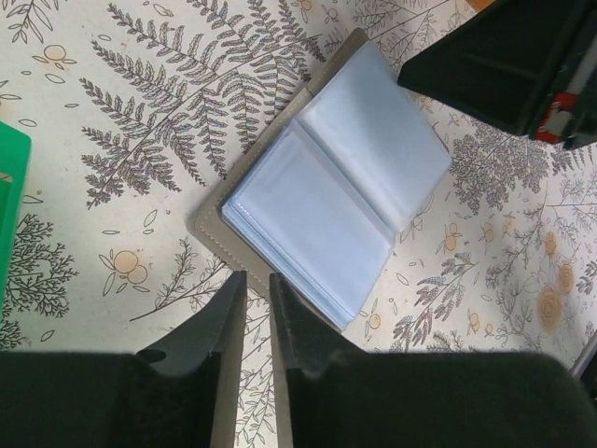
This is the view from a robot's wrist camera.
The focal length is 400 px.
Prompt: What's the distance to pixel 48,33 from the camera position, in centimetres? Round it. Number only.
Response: 16

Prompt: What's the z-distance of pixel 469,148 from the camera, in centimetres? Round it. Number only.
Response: 31

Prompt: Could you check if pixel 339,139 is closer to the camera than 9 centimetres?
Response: no

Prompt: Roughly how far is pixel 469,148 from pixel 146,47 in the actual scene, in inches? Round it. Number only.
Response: 9

